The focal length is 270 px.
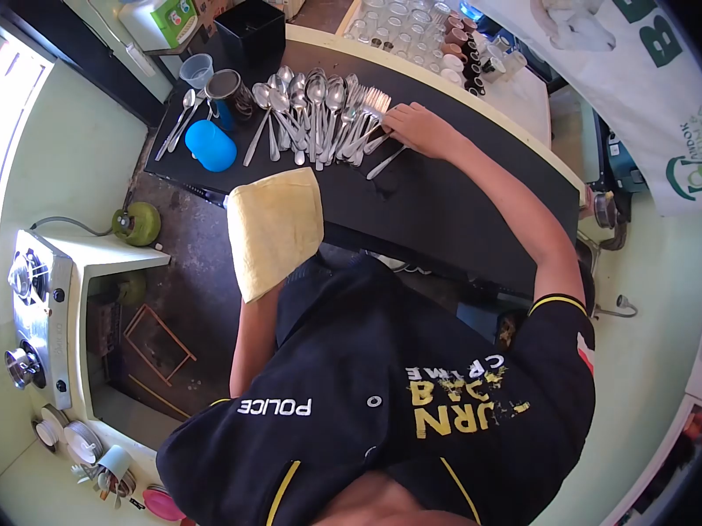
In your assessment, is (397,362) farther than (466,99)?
No

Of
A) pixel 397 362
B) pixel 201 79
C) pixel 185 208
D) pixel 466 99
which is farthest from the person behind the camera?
pixel 185 208

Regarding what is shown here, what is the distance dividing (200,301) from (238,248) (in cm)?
134.1

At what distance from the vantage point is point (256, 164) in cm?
47.7

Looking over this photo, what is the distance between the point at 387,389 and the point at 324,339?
0.501 feet

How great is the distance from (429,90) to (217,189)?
547 millimetres

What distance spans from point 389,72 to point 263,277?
55.8cm

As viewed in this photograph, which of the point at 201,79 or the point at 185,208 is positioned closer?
the point at 201,79

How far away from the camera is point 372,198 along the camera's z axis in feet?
1.743

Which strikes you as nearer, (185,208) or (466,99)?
(466,99)

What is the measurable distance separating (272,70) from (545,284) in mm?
615

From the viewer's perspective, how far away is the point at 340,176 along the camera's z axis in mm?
514

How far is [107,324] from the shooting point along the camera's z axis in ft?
3.858

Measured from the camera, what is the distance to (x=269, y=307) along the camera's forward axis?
41.4 cm

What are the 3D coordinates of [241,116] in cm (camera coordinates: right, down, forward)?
(-20.2, -27.7, 42.3)

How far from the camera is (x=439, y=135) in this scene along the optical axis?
0.431 meters

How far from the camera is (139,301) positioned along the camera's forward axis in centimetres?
134.0

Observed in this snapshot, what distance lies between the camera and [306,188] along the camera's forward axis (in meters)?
0.416

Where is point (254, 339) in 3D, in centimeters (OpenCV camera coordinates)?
(-15.5, 12.5, 40.8)

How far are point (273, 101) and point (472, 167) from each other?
384 millimetres

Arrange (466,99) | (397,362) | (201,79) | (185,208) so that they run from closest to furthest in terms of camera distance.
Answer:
(397,362)
(201,79)
(466,99)
(185,208)

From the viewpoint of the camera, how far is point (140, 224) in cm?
109.2

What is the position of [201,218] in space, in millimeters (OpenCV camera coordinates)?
(-879, -261, 1401)
